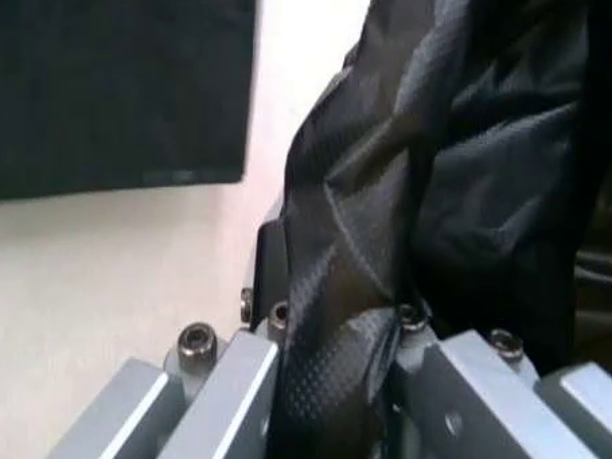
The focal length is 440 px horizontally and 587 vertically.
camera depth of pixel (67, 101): 25.6 centimetres.
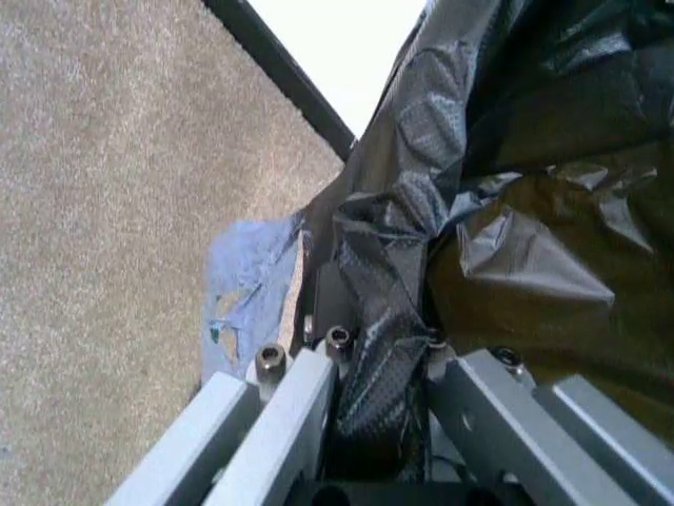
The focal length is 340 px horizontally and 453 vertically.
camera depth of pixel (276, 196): 52.8 centimetres.
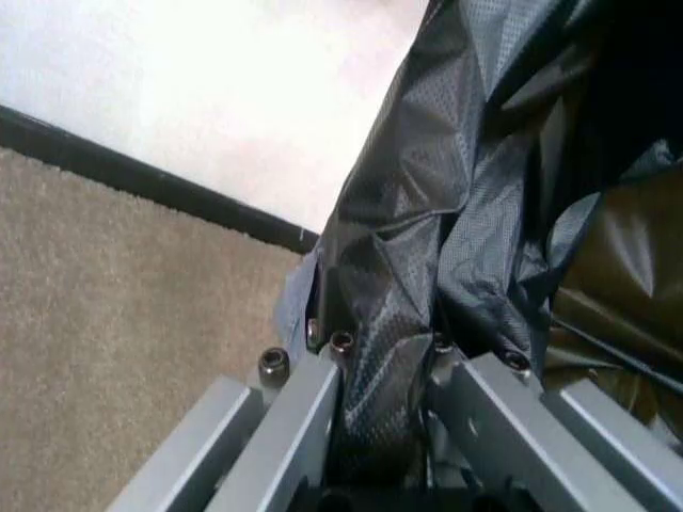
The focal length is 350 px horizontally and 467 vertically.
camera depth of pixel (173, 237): 50.9 centimetres.
